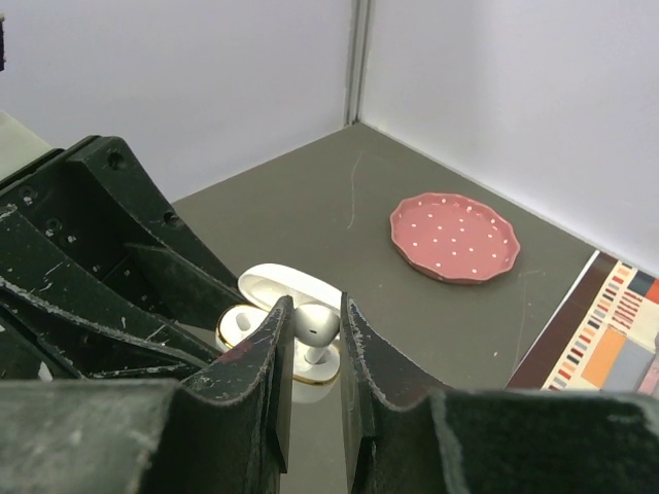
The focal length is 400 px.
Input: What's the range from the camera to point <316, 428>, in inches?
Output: 16.5 in
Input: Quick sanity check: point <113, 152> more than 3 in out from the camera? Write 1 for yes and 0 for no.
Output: 1
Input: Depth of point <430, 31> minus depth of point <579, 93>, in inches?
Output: 4.9 in
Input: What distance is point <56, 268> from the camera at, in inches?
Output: 5.6 in
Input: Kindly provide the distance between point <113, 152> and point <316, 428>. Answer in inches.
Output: 13.7 in
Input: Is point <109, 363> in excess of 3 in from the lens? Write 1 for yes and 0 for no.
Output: 1
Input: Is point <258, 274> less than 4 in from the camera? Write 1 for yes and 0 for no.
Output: 0
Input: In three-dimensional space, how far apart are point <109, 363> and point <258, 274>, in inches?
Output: 3.1 in
